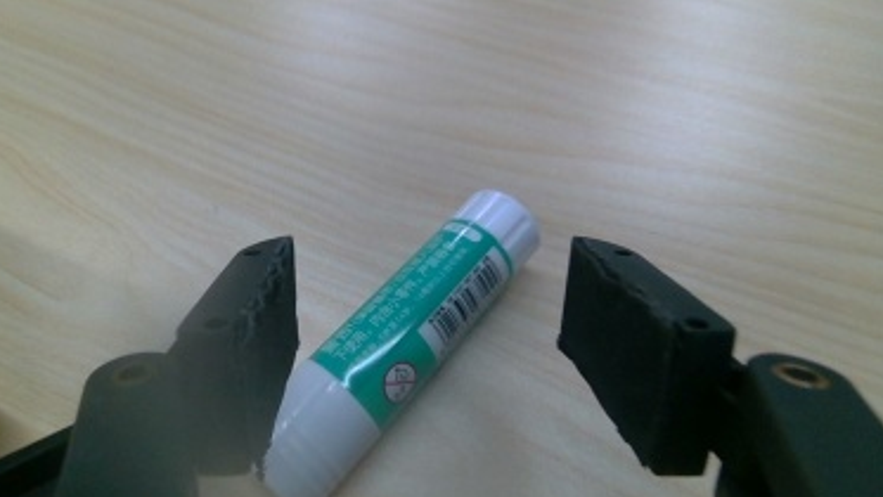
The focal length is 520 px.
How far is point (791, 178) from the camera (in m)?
0.182
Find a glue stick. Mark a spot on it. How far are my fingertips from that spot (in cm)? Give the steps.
Where the fingertips would meet: at (427, 283), depth ~ 11.2 cm
Glue stick: at (356, 384), depth ~ 11.7 cm
Forward = object depth - fingertip depth = 11.7 - 11.2 = 0.5 cm
Right of the fingertips ~ -1.6 cm
Down from the fingertips ~ 2.4 cm
Straight-line distance = sqrt(forward**2 + right**2 + down**2) = sqrt(0.5**2 + (-1.6)**2 + 2.4**2) = 2.9 cm
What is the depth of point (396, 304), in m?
0.128
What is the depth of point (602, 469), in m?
0.130
